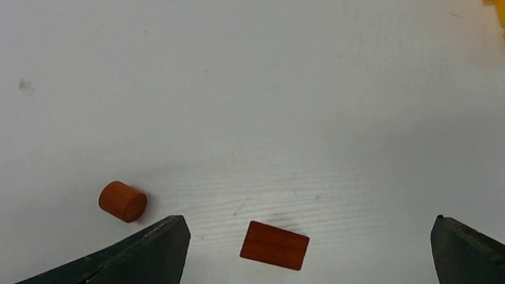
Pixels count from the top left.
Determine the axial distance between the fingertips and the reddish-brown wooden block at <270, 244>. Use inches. 3.4 in.
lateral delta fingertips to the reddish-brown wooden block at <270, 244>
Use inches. Left 1.2 in.
